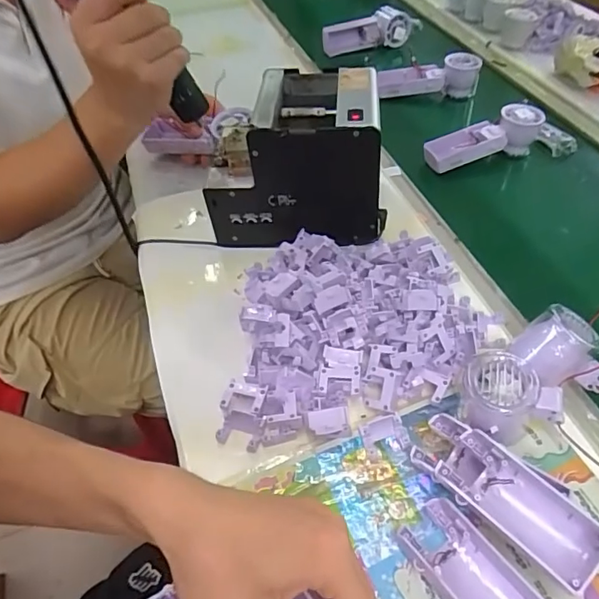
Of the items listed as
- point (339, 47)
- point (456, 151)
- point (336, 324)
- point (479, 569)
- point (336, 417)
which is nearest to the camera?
point (479, 569)

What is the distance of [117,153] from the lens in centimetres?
62.4

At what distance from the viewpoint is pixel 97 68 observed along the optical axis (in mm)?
443

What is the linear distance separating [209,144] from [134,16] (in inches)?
9.14

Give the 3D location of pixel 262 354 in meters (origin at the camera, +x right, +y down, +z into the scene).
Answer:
(-0.031, 0.049, 0.445)

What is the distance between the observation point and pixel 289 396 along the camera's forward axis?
16.48 inches

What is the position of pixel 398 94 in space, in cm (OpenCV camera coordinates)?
(16.2, -33.1, 80.4)

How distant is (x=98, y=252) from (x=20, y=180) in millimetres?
251

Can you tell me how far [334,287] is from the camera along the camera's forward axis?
0.455 meters

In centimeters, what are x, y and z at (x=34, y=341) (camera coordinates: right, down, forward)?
(-37.1, 6.0, 73.9)

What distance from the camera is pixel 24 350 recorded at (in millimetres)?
750

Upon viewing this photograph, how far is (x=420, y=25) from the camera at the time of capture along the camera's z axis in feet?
3.240

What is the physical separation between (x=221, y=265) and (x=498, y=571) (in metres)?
0.387

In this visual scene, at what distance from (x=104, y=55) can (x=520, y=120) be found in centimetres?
52.2

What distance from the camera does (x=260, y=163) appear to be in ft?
1.624

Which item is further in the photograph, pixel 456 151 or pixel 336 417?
pixel 456 151

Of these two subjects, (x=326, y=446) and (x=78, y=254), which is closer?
(x=326, y=446)

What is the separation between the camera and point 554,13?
90.9 cm

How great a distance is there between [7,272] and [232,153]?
0.410 metres

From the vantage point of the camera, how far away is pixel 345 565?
234 millimetres

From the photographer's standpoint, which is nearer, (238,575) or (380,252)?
(238,575)

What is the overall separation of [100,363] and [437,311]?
525 mm

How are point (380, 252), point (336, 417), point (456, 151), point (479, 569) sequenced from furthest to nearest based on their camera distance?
1. point (456, 151)
2. point (380, 252)
3. point (336, 417)
4. point (479, 569)
